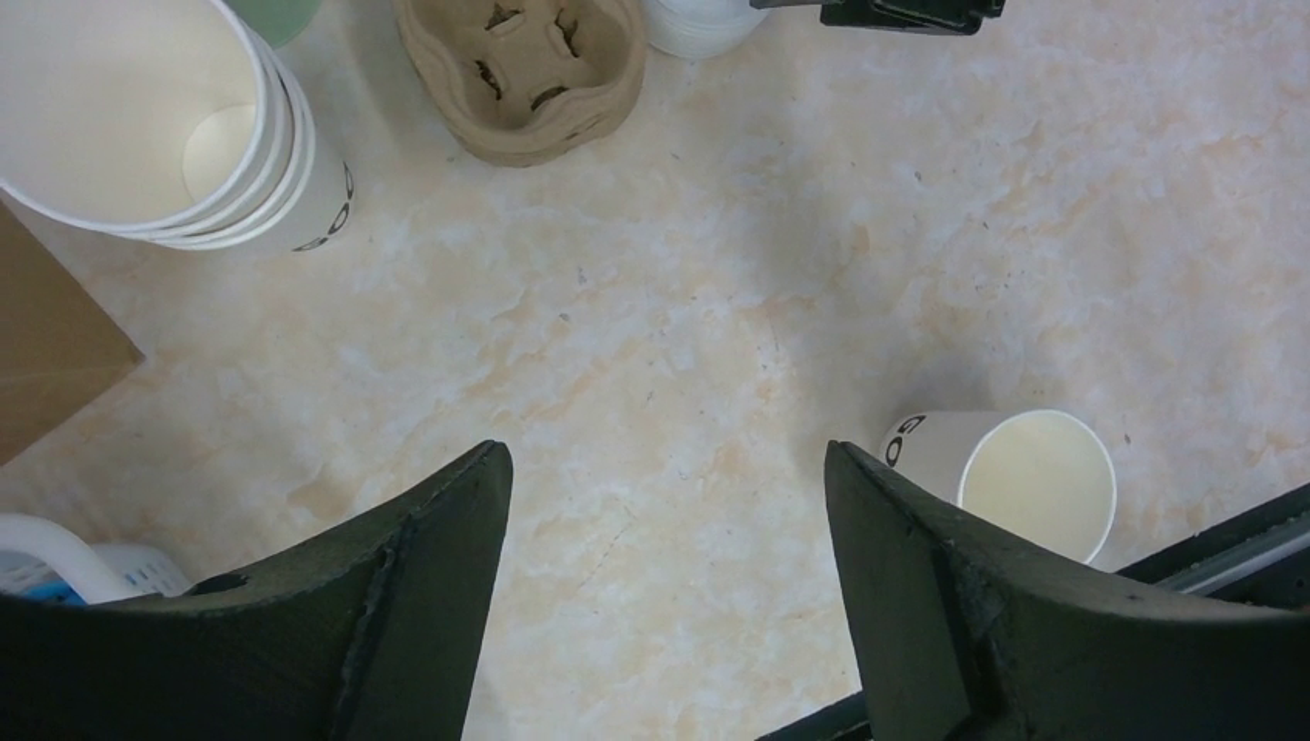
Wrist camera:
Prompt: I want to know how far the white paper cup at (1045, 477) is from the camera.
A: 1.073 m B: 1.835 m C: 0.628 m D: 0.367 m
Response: D

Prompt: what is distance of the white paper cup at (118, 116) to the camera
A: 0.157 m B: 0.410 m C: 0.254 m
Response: C

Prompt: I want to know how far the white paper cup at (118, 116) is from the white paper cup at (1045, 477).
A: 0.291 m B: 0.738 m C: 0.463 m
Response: C

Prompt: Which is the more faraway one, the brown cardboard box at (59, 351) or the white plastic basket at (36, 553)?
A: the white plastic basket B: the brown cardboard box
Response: B

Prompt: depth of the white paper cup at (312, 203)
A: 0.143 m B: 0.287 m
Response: B

